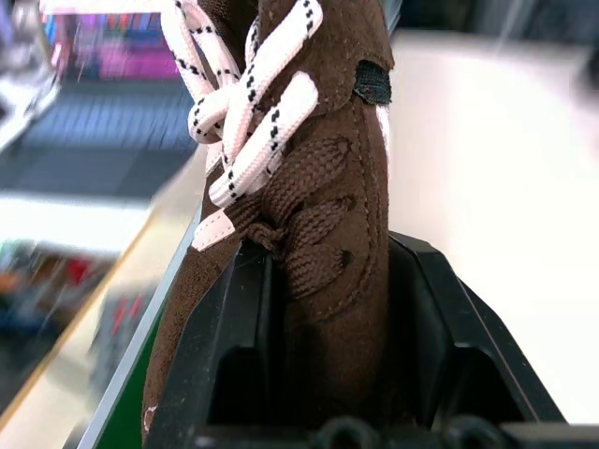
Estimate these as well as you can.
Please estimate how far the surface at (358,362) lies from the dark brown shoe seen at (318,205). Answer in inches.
About 1.2 inches apart.
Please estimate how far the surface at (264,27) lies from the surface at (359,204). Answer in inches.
About 1.5 inches apart.
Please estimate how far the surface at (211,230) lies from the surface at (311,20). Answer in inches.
About 1.9 inches apart.
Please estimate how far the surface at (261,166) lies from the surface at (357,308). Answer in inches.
About 1.3 inches apart.
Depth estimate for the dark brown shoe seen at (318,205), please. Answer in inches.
About 2.8 inches.
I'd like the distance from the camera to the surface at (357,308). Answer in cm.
Approximately 6.9 centimeters.
